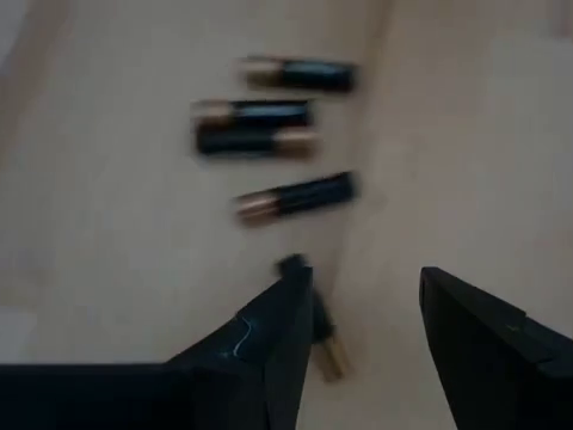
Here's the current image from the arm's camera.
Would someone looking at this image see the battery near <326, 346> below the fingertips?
yes
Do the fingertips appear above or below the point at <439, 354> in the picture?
above
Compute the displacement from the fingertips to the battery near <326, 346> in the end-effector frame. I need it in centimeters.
left by 1.0, down by 3.0, forward by 1.0
